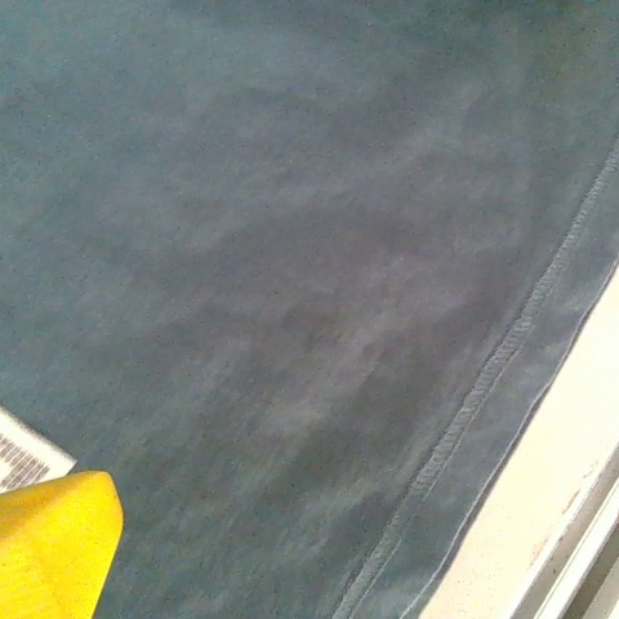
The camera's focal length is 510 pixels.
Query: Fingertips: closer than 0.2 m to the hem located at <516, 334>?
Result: yes
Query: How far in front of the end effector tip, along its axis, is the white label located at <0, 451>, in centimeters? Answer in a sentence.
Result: The gripper's remaining advance to be level with the white label located at <0, 451> is 3.1 cm.
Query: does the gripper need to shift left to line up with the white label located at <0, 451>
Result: yes
